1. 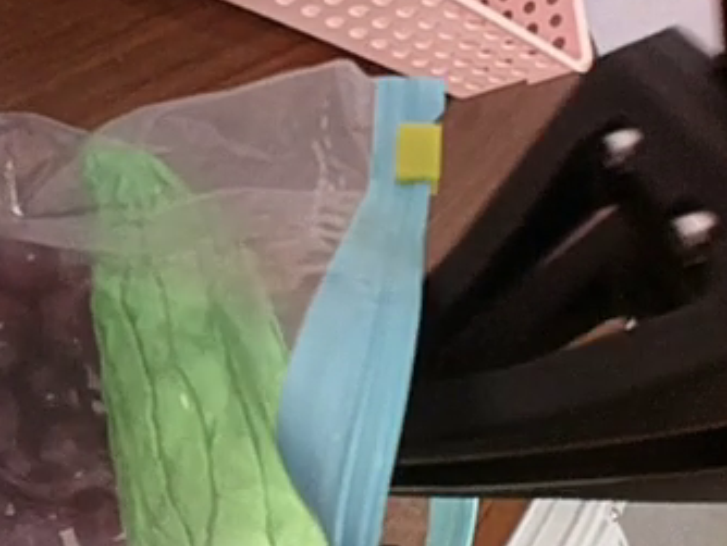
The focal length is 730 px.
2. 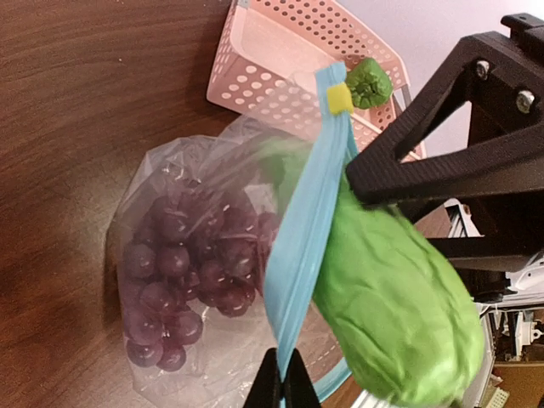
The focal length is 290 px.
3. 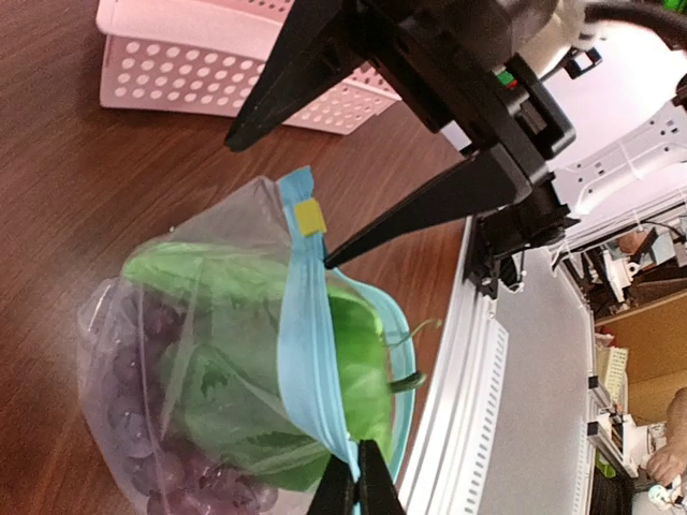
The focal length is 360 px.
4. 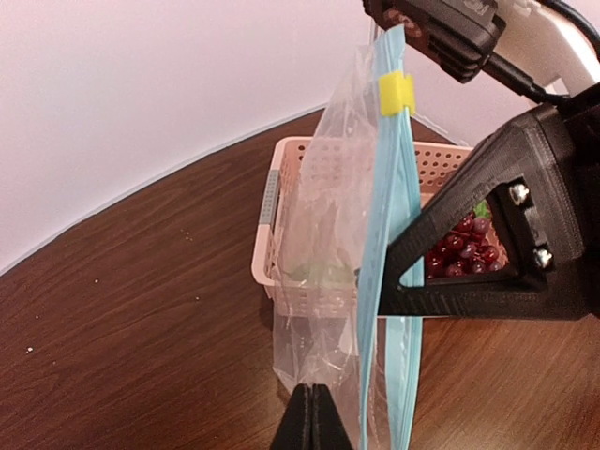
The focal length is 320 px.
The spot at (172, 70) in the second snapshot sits 25 cm from the camera.
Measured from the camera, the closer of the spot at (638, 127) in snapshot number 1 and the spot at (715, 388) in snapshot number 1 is the spot at (715, 388) in snapshot number 1.
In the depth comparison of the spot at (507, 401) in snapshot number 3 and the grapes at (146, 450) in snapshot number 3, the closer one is the grapes at (146, 450) in snapshot number 3.
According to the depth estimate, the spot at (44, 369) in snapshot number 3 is 15 cm from the camera.
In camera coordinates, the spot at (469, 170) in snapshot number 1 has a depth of 42 cm.
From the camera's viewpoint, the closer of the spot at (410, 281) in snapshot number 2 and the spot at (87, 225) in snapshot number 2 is the spot at (410, 281) in snapshot number 2.
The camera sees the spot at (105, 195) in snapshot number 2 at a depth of 20 cm.
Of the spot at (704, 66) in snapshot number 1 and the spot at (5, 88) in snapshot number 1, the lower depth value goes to the spot at (704, 66) in snapshot number 1.
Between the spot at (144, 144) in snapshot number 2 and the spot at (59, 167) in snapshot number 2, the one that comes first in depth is the spot at (59, 167) in snapshot number 2.
